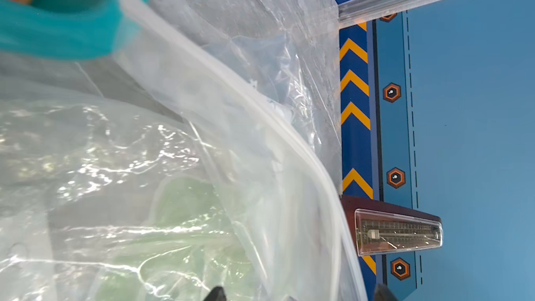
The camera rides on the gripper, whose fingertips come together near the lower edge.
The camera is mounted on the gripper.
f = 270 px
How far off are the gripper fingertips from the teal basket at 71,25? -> 0.117m.
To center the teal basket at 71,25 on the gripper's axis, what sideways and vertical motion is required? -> Left: 0.076m, up: 0.082m.
